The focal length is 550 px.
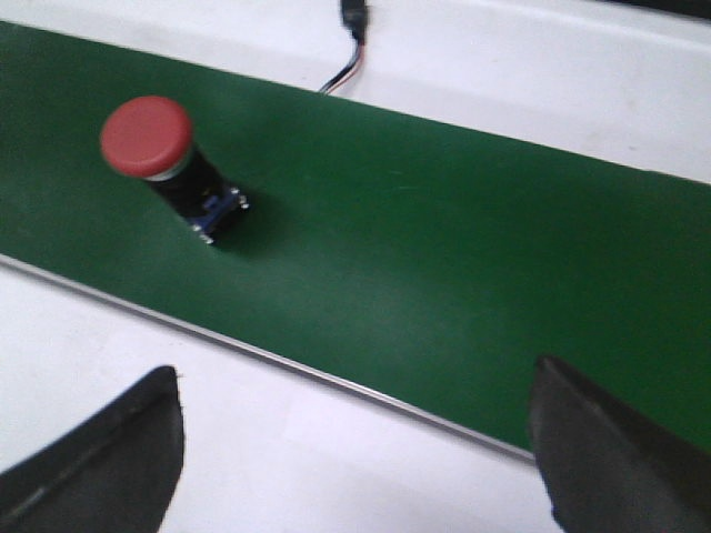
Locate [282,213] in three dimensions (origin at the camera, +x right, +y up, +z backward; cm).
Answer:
(-3.7, 2.1, -29.0)

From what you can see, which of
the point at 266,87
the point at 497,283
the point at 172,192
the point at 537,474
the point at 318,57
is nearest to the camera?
the point at 172,192

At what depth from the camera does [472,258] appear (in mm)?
270

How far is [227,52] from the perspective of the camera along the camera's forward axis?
43.0 centimetres

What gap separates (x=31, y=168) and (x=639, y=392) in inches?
13.36

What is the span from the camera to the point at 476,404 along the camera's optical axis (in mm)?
245

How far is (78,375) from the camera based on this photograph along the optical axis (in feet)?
1.12

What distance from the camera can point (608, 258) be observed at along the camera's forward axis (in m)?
0.26

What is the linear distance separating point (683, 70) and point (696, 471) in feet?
1.25

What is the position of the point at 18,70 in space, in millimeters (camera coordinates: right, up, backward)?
(-214, 118, -354)

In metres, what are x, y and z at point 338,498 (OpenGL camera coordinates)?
(-0.007, -0.134, -0.302)

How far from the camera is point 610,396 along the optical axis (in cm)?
9.7

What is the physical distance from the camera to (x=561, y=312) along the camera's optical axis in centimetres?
25.6

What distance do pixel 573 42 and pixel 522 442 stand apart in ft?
0.95

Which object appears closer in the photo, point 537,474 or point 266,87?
point 537,474

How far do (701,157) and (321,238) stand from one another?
25.1 centimetres

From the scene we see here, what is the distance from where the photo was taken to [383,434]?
31.1 centimetres

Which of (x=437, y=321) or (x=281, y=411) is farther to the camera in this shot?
(x=281, y=411)

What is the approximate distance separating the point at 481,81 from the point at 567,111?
6.2 centimetres

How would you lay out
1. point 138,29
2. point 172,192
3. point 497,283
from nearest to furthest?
point 172,192 → point 497,283 → point 138,29

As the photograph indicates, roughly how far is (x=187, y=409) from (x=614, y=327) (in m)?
0.24

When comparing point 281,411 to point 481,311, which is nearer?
point 481,311

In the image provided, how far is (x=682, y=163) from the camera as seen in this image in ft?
1.14
